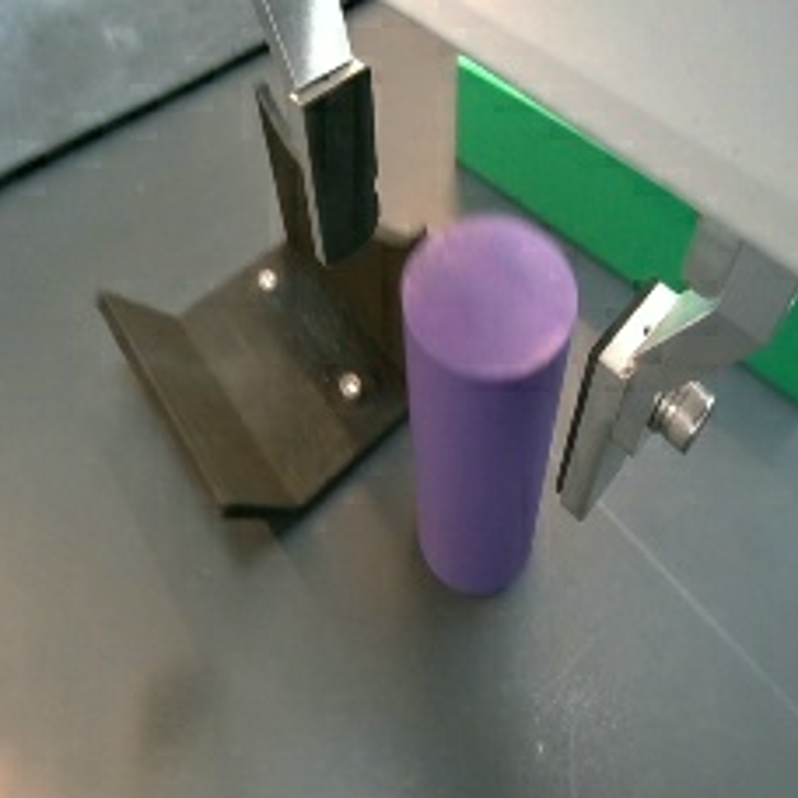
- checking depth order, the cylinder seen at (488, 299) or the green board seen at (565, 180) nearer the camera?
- I'd say the cylinder.
